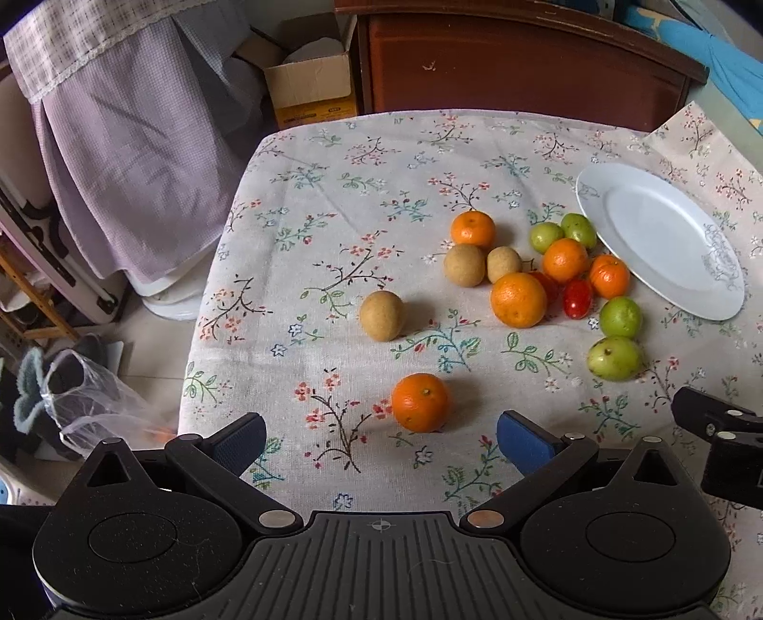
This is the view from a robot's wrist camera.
A string stretched from the tan round fruit at (382, 311) to the small orange at (472, 227) would measure 0.092m.
The real-world width of the tan round fruit at (382, 311) is close to 0.025m.
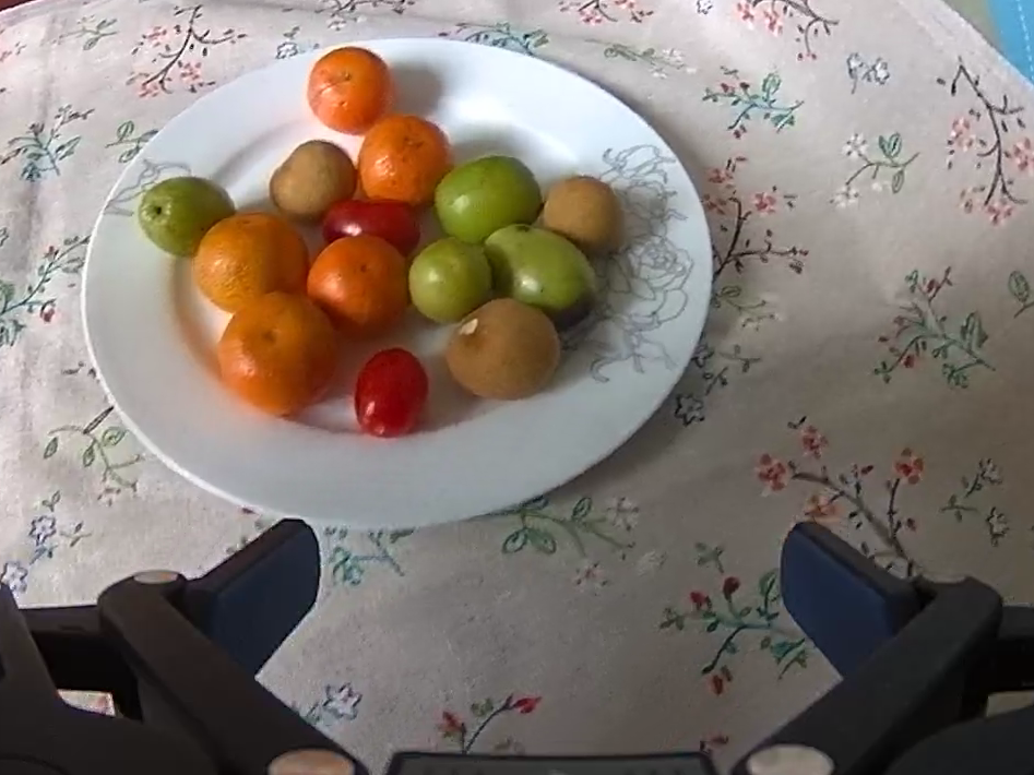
A string stretched from the small red cherry tomato at (393, 382) to the white plate at (478, 456) would measure 0.030m.
The real-world width of the small red cherry tomato at (393, 382) is close to 0.019m.
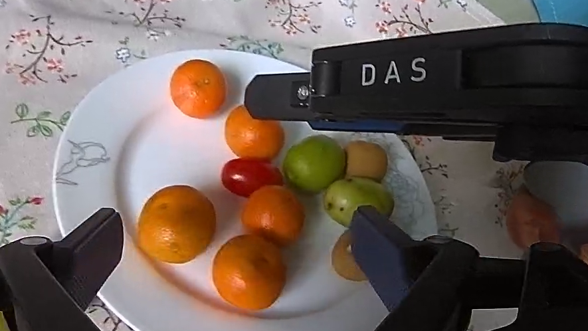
A string stretched from the white plate at (129, 143) to the orange at (177, 220) would measure 0.068m.
The real-world width of the orange at (177, 220) is close to 0.032m.
